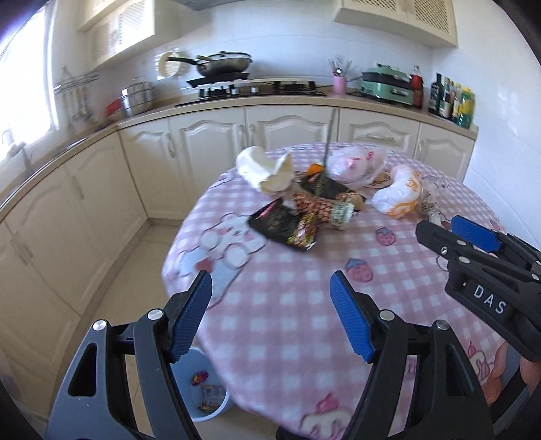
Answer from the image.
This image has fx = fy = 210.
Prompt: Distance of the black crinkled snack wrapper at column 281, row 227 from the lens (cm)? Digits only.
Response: 23

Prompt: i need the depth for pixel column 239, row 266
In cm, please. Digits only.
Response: 20

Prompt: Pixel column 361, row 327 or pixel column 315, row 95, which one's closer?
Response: pixel column 361, row 327

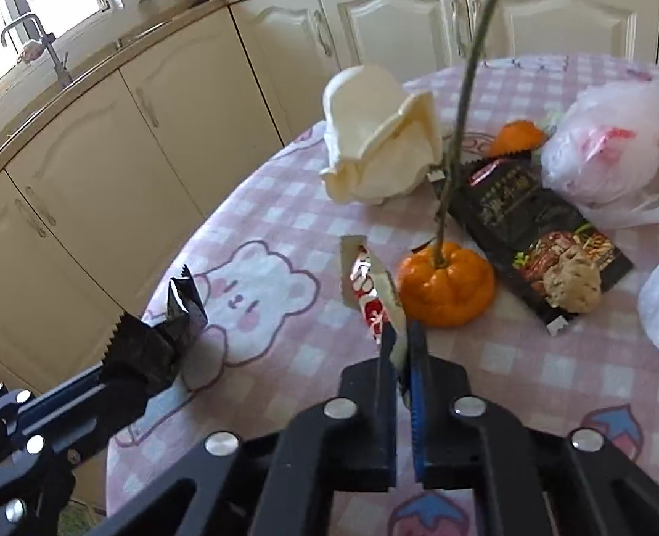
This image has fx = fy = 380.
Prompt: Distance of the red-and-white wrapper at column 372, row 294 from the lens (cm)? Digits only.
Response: 14

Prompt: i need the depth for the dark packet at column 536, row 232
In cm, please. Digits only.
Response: 15

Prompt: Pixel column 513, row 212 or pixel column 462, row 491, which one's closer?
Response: pixel column 462, row 491

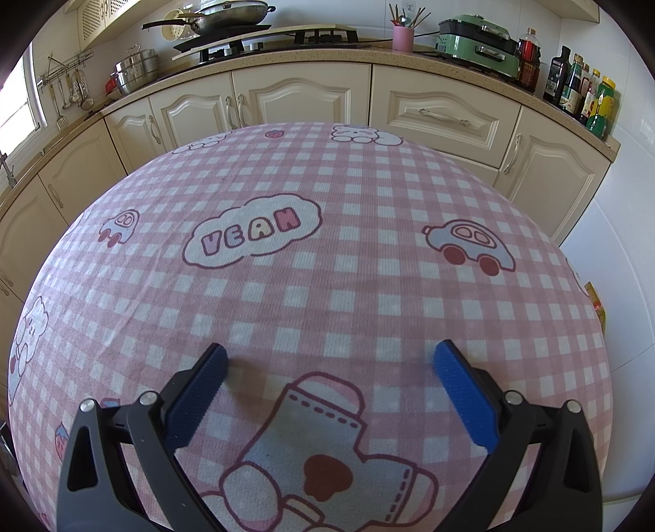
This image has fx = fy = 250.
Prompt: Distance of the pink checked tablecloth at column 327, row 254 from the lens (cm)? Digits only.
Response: 15

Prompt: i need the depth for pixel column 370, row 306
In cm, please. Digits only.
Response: 13

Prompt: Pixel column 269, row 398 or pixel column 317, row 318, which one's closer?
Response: pixel column 269, row 398

